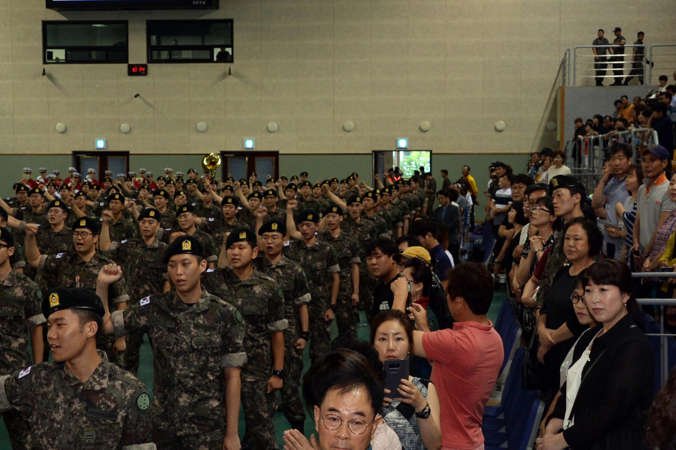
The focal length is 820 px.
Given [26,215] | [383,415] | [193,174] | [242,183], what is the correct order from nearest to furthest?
[383,415] → [26,215] → [193,174] → [242,183]

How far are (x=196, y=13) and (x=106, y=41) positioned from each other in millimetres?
2803

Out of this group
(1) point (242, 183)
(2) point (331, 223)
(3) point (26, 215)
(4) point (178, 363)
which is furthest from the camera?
(1) point (242, 183)

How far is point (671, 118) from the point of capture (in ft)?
44.9

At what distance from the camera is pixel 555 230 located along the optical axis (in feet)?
22.3

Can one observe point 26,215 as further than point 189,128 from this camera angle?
No

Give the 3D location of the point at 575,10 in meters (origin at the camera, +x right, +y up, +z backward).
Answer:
(6.52, 5.90, -22.79)

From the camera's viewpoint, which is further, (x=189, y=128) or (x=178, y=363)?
(x=189, y=128)

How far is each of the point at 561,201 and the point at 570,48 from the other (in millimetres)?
17394

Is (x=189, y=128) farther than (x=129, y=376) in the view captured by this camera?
Yes

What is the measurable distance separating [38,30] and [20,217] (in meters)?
10.9

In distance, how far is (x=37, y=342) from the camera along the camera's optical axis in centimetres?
601

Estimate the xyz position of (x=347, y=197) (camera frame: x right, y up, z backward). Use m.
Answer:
(0.19, 0.54, -16.55)

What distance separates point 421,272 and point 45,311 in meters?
2.49

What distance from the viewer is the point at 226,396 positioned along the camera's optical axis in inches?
185

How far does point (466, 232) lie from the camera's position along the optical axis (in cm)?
1830

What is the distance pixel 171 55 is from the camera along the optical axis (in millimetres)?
23795

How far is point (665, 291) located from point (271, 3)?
19.1 metres

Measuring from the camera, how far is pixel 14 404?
367 centimetres

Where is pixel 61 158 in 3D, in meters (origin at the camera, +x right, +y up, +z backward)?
(-8.18, 1.96, -24.04)

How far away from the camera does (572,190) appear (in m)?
6.34

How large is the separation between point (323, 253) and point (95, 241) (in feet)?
8.46

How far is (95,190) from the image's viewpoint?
57.2ft
